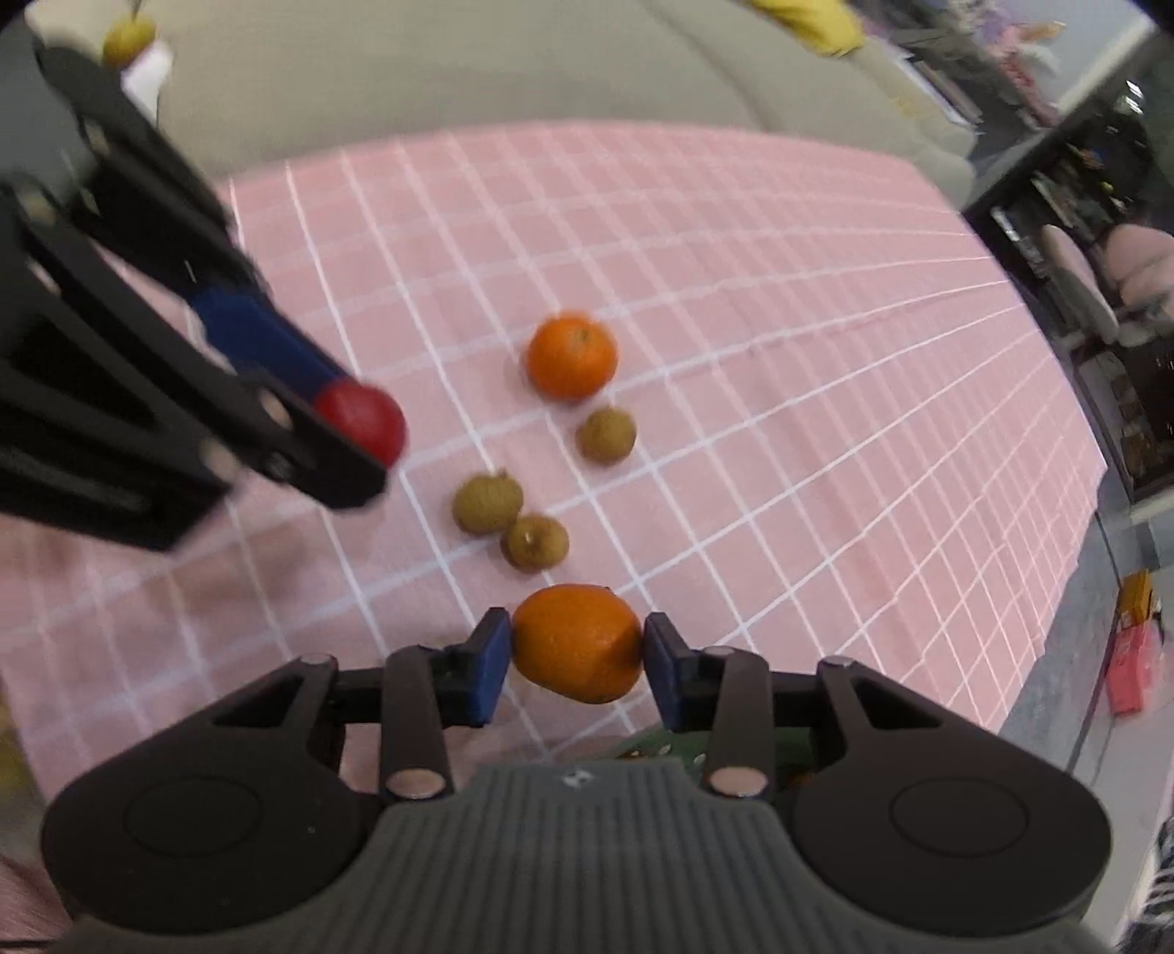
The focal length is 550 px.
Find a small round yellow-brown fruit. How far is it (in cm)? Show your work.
Pixel: (486, 501)
Edge pixels: (452, 508), (523, 499)
Span in the image = √((523 − 452)² + (508 − 499)²) = 72 px
Actual span ≈ 3.0 cm
Distance from the camera = focal length × actual span ÷ span in the image = 550 × 3.0 ÷ 72 = 22.9 cm
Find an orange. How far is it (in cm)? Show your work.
Pixel: (577, 637)
Edge pixels: (577, 584), (577, 700)
Span in the image = 700 − 584 = 116 px
Actual span ≈ 3.2 cm
Distance from the camera = focal length × actual span ÷ span in the image = 550 × 3.2 ÷ 116 = 15.2 cm
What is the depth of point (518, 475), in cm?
25.1
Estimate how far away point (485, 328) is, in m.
0.27
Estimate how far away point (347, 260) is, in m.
0.26
